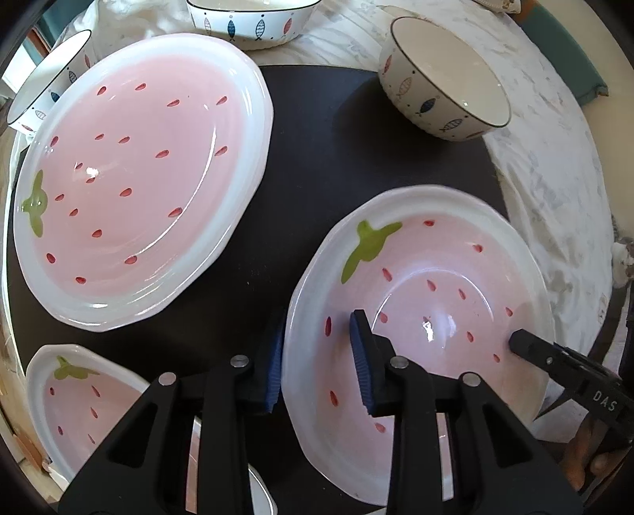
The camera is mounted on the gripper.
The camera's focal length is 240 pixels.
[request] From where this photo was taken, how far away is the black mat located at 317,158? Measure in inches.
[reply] 6.0
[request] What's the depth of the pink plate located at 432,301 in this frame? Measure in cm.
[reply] 14.3
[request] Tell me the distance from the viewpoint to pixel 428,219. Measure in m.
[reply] 0.132
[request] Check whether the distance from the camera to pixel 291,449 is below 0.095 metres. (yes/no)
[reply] No
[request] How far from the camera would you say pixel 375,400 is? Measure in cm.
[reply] 6.3
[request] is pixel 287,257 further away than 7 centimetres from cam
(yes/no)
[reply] Yes
